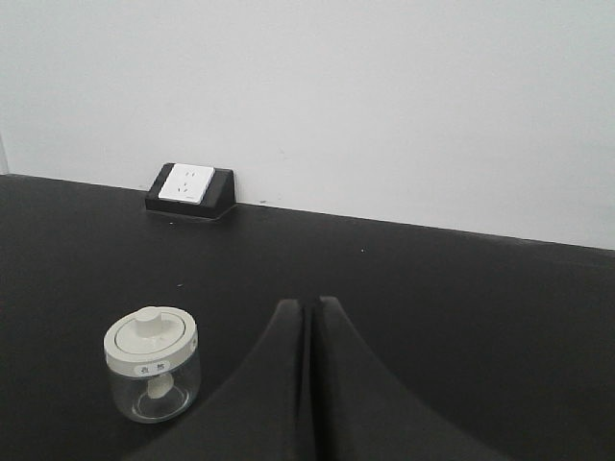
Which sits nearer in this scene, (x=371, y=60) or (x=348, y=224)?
(x=371, y=60)

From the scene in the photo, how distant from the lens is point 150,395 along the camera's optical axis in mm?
414

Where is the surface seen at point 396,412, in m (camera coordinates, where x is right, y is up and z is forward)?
(0.014, -0.031, 0.074)

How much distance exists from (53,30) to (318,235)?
2.124 ft

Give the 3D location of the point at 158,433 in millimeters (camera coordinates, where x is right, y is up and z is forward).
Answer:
(-131, -192, 425)

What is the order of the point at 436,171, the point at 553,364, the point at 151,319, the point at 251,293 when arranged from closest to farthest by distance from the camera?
the point at 151,319 → the point at 553,364 → the point at 251,293 → the point at 436,171

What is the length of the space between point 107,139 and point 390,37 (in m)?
0.603

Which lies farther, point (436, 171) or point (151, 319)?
point (436, 171)

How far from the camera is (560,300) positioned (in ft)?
2.060

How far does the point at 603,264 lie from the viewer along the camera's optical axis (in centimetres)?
71.7

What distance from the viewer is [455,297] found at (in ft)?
2.064

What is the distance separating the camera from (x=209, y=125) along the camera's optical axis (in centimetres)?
89.1

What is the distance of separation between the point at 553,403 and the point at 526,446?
69mm

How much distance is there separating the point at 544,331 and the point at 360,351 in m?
0.558

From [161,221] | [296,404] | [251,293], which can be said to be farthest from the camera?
[161,221]

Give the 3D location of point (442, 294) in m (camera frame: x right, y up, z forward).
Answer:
(0.184, -0.103, 0.636)

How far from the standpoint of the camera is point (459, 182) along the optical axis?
79.2 centimetres

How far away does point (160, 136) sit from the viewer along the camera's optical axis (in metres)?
0.935

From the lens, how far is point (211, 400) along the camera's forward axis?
80mm

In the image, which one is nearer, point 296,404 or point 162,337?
point 296,404

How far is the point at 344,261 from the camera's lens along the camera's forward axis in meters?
0.716

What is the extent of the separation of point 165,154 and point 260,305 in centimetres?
47.1

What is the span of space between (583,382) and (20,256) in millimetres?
768
